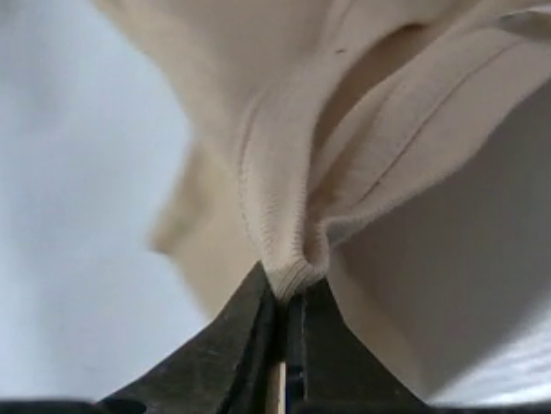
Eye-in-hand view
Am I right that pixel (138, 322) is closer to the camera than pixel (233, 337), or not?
no
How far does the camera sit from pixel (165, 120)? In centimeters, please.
42.0
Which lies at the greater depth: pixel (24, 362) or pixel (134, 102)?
pixel (24, 362)
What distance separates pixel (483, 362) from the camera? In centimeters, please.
29.9
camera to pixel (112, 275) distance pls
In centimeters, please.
48.7
